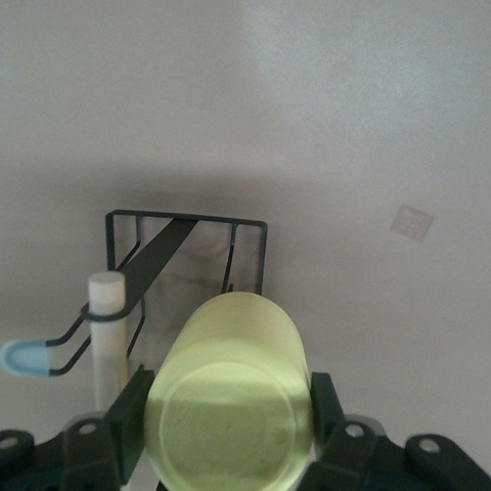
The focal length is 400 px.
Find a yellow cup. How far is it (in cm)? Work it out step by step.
Pixel: (228, 409)
Edge pixels: (149, 391), (309, 391)
Size in the image = 309 − 149 = 160 px
True size ≈ 5.5 cm
Depth = focal length × true size / size in the image = 400 × 5.5 / 160 = 13.8 cm
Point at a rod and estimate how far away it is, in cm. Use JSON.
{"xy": [107, 306], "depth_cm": 18.4}
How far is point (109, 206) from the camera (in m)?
0.319
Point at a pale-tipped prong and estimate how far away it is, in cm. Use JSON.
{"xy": [26, 359], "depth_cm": 22.6}
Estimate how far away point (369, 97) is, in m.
0.290
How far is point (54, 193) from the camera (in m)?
0.318
